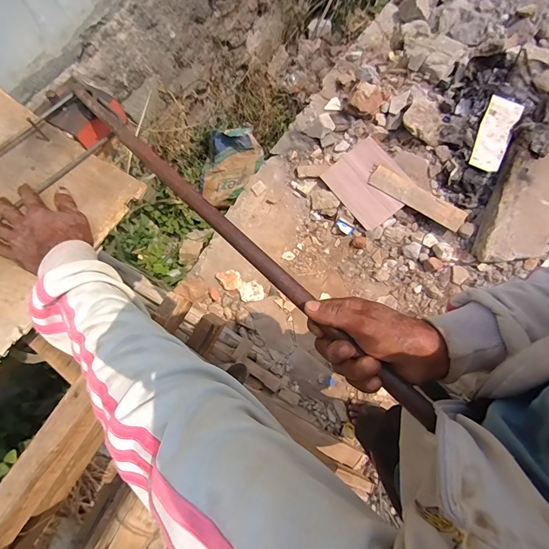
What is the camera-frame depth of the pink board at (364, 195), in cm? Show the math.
Edge pixels: (343, 153), (395, 212)
Actual span across the view ~ 35.3 cm
Span in the image = sqrt((395 - 343)**2 + (212 - 153)**2) = 79 px
Focal length ~ 350 px
Distance = focal length * actual span / span in the image = 350 * 35.3 / 79 = 156.4 cm
